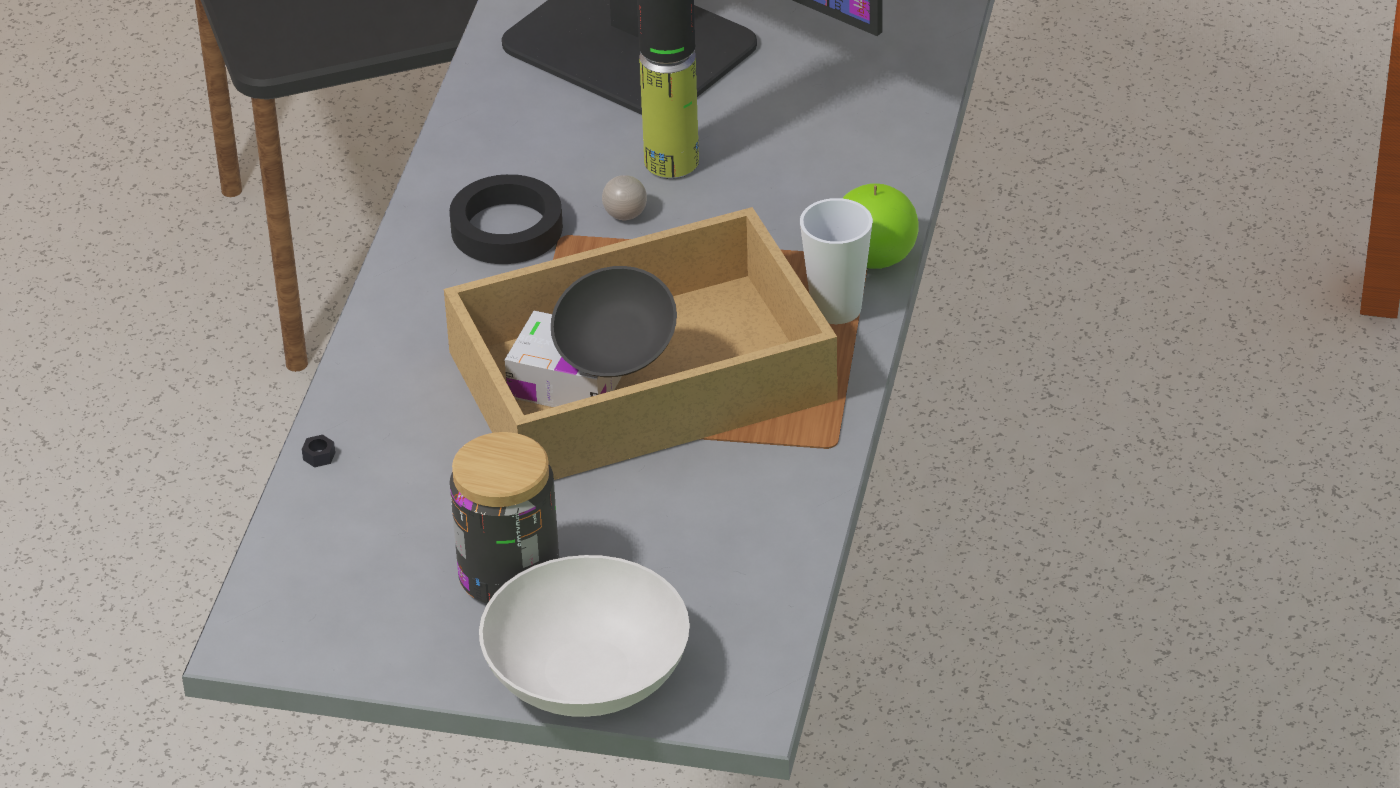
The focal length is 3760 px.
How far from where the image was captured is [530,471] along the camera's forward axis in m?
3.123

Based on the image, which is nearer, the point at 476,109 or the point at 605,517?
the point at 605,517

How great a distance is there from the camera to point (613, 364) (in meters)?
3.340

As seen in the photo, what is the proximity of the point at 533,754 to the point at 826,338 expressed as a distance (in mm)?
1104

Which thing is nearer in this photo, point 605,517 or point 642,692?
point 642,692

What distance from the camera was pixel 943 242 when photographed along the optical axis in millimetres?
4954

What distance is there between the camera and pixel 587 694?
10.184 ft

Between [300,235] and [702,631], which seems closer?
[702,631]

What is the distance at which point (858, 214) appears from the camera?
3.423 metres

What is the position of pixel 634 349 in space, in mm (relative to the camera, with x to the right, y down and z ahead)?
(-58, -40, 3344)

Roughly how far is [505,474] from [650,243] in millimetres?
391

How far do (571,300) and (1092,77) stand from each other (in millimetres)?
2004

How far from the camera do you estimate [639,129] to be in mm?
3685

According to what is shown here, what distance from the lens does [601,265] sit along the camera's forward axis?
3.428m

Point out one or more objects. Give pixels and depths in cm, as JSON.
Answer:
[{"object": "can", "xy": [669, 117], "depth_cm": 357.1}, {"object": "bowl", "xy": [584, 634], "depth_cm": 315.6}]

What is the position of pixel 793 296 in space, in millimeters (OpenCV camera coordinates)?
(84, -88, 3383)

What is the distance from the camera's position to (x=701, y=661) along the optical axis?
313.5 centimetres

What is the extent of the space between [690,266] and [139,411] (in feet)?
4.785
